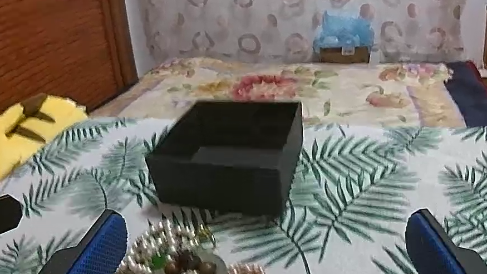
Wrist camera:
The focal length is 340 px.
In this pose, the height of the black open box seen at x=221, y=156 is 6 cm.
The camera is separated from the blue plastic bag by 204 cm.
